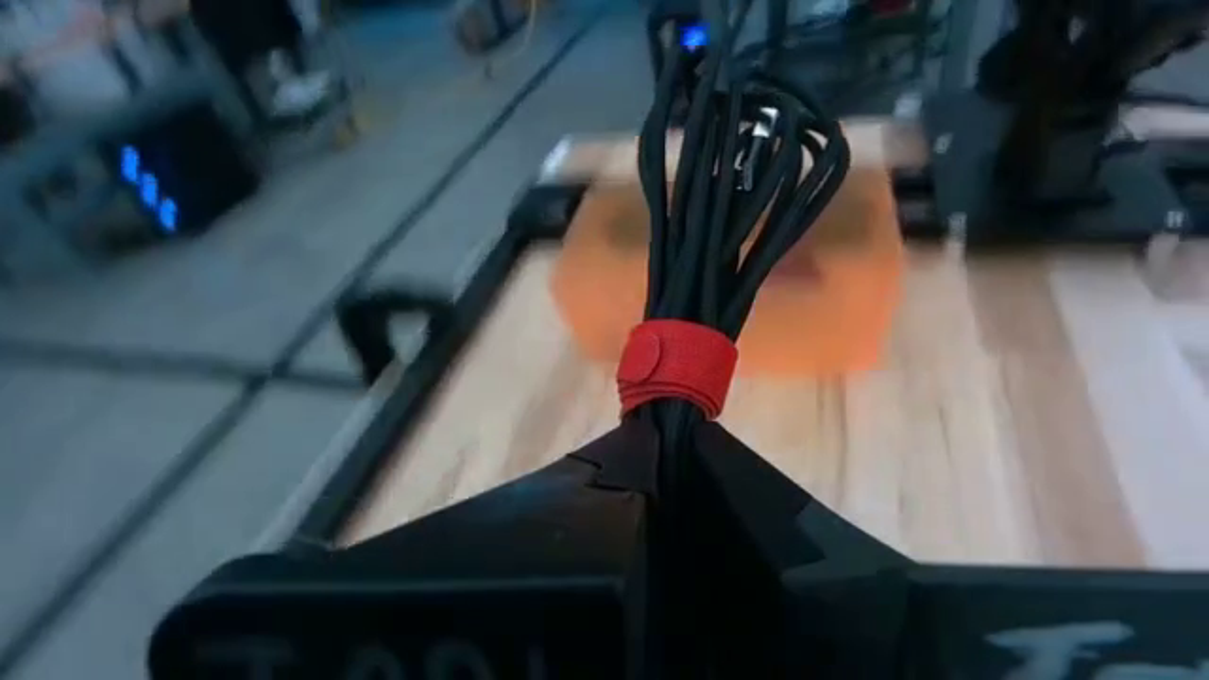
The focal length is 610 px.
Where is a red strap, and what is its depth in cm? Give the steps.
Pixel: (677, 357)
Opposite edges: (620, 366), (734, 371)
Size in pixels = √((734 − 620)² + (371 − 366)²) = 114 px
Actual size ≈ 2.0 cm
Depth = focal length × actual size / size in pixels = 610 × 2.0 / 114 = 10.7 cm
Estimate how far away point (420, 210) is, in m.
2.415
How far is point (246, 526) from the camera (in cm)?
141.7
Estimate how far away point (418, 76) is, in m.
3.755
